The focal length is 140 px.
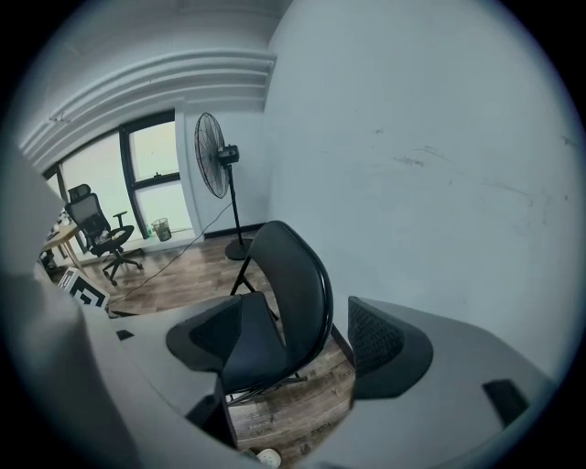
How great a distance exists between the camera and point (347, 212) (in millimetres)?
526

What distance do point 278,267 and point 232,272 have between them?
1.08 m

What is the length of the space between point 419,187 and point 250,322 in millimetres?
712

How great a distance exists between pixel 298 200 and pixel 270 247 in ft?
1.91

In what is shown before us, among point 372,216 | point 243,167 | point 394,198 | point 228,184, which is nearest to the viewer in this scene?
point 394,198

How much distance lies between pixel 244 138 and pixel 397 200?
1715mm

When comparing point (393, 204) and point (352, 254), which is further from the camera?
point (352, 254)

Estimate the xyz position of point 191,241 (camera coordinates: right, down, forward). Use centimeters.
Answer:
(-138.0, 12.9, 163.2)

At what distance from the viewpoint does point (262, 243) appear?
46.0 centimetres

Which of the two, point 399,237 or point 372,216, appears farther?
point 372,216

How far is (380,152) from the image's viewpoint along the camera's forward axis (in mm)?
343

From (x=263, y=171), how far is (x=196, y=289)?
58.91 inches

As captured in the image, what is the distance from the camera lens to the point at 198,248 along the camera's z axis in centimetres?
154.8

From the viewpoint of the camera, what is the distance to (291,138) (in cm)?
84.2

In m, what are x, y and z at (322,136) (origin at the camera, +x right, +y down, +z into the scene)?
(0.135, -0.440, 0.563)

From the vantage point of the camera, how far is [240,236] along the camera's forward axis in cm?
149.4

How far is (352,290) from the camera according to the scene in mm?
549

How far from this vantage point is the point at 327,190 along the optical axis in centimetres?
61.8

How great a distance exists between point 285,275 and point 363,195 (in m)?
0.37

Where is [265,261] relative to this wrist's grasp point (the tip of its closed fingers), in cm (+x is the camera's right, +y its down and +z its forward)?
(-7.9, 4.0, 31.8)

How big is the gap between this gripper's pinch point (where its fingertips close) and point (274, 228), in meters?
0.33

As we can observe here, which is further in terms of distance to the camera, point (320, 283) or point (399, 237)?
point (399, 237)

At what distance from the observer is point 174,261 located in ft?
4.27

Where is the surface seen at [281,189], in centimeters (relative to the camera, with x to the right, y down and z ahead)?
(-10.5, -37.2, 117.4)

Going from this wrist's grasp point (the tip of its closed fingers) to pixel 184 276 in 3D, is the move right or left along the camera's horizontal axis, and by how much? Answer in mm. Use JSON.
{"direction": "left", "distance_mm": 1076}

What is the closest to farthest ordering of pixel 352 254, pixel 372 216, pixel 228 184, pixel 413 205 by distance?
pixel 413 205, pixel 372 216, pixel 352 254, pixel 228 184

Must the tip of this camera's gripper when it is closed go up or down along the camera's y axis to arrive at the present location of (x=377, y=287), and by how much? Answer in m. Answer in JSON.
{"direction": "down", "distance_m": 0.143}
